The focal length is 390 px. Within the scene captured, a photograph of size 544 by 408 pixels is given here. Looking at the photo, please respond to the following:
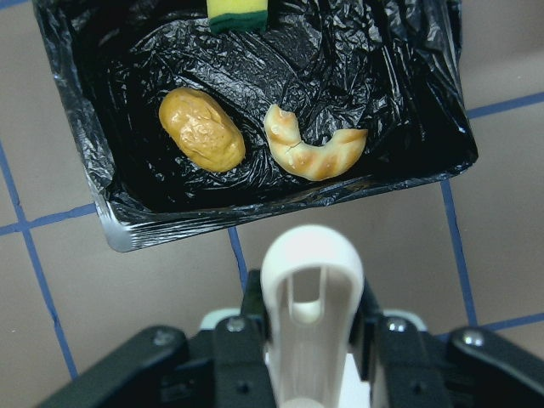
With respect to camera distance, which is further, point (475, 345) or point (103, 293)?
point (103, 293)

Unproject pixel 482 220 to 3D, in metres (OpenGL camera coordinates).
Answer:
(0.221, -0.019, -0.421)

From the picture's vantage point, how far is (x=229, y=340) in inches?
3.91

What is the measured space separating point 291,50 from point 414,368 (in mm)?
385

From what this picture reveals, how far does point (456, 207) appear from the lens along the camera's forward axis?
422 millimetres

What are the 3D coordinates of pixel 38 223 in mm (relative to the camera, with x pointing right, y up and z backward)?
(-274, -23, -454)

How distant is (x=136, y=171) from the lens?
1.287 ft

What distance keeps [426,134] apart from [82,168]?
1.225 feet

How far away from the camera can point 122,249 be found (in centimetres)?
33.5

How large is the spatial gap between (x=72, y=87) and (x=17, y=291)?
0.278m

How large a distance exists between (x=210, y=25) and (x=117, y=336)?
14.40 inches

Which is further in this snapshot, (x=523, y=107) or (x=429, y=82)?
(x=523, y=107)

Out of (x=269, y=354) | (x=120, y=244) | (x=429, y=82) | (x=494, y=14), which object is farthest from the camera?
(x=494, y=14)

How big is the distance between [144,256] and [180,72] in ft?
0.687

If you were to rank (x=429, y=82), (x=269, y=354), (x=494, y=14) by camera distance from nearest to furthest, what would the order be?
(x=269, y=354), (x=429, y=82), (x=494, y=14)

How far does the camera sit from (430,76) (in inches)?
14.75

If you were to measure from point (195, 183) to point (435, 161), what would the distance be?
0.250 meters

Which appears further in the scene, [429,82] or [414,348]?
[429,82]

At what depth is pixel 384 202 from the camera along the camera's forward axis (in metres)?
0.424

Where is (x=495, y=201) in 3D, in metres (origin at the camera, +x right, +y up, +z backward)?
(0.235, 0.002, -0.419)

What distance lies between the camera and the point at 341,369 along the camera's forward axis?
14.6 cm

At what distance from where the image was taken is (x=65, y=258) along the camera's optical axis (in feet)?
1.496

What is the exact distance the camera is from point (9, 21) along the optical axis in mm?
432
